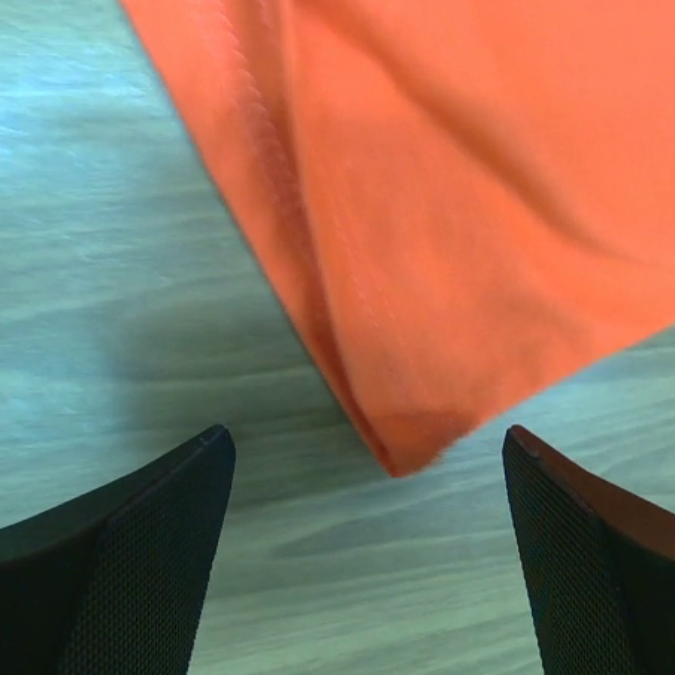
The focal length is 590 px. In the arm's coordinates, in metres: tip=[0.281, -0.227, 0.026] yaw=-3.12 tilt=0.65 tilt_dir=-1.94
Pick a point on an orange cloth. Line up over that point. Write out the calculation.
Orange cloth: pixel (483, 193)
Going straight down, the gripper lands at: (356, 426)
Gap right in the picture ≈ 0.034 m
Gap up in the picture ≈ 0.060 m
Picture right, in the arm's axes = (cos(yaw), sin(yaw)) = (cos(-3.12), sin(-3.12)) = (-1.000, -0.022)
Picture up, in the arm's axes = (-sin(yaw), cos(yaw)) = (0.022, -1.000)
Move = gap right × picture right + gap up × picture up = 0.034 × (-1.000, -0.022) + 0.060 × (0.022, -1.000) = (-0.033, -0.061) m
Goal = tip + move = (0.281, -0.227) + (-0.033, -0.061) = (0.248, -0.288) m
Length of the move = √((-0.033)² + (-0.061)²) = 0.069 m
Already lined up (within 0.02 m)? 0.069 ≥ 0.02, so no
